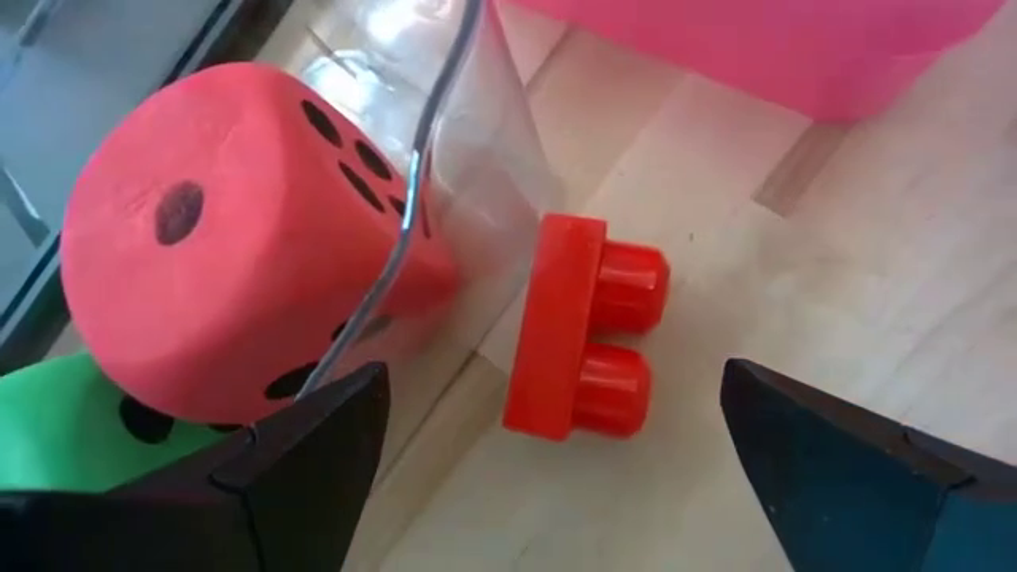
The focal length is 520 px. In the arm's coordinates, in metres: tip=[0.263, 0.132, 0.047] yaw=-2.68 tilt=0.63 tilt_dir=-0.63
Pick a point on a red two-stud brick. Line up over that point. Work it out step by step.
Red two-stud brick: at (579, 331)
Going straight down, the gripper lands at: (591, 384)
Gap right in the picture ≈ -0.002 m
Gap up in the picture ≈ 0.014 m
Picture right, in the arm's axes = (cos(yaw), sin(yaw)) = (cos(-2.68), sin(-2.68)) = (-0.895, -0.445)
Picture up, in the arm's axes = (-sin(yaw), cos(yaw)) = (0.445, -0.895)
Move = gap right · picture right + gap up · picture up = -0.002 · (-0.895, -0.445) + 0.014 · (0.445, -0.895) = (0.008, -0.012) m
Goal = tip + move = (0.263, 0.132) + (0.008, -0.012) = (0.271, 0.120) m
Length of the move = √(0.008² + (-0.012)²) = 0.014 m
Already lined up (within 0.02 m)? 0.014 < 0.02, so yes
